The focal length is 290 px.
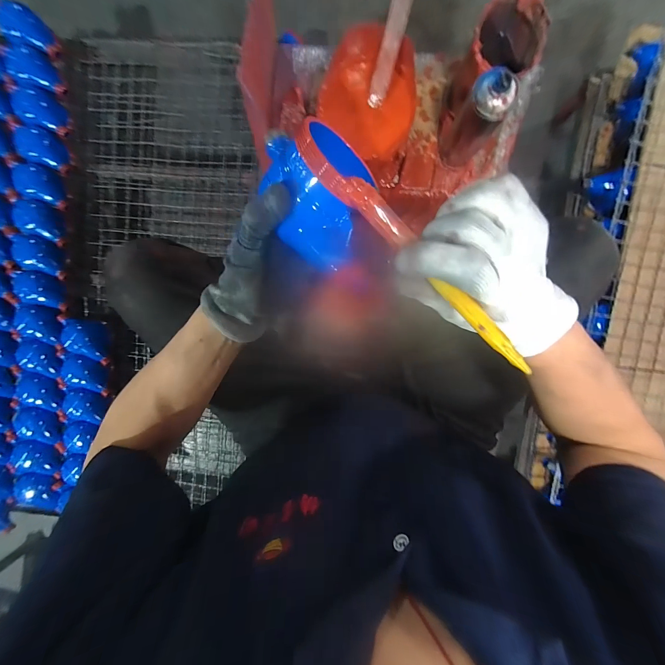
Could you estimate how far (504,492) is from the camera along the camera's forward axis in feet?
0.845

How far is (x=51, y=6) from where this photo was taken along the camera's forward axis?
901mm

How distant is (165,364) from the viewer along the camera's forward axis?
0.289m

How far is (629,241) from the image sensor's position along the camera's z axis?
1.777 feet

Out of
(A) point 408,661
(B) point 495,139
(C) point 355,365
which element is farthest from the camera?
(B) point 495,139

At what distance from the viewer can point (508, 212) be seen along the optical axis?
17.1 centimetres

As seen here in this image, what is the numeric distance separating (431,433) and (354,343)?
150mm

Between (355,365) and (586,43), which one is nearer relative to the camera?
(355,365)

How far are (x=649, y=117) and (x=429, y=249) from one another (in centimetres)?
71.4

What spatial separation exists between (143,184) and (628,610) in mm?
995

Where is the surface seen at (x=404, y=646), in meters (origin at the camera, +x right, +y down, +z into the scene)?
(0.039, 0.170, 0.157)

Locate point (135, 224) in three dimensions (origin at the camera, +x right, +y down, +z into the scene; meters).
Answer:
(-0.495, -0.272, 0.726)

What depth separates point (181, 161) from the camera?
704mm

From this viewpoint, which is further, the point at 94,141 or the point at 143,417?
the point at 94,141

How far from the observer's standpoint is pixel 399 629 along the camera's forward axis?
16.4 centimetres

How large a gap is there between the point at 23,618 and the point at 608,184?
0.988 m

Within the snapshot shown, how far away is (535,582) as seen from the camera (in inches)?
7.56

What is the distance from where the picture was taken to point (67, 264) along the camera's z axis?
72.1 centimetres

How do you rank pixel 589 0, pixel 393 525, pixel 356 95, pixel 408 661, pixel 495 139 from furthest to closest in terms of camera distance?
1. pixel 589 0
2. pixel 495 139
3. pixel 356 95
4. pixel 393 525
5. pixel 408 661

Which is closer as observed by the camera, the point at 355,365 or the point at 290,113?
the point at 355,365

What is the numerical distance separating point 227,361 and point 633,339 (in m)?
0.733

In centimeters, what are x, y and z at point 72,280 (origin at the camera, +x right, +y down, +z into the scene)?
(-65.8, -13.1, 73.2)

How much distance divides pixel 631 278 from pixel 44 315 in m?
1.291
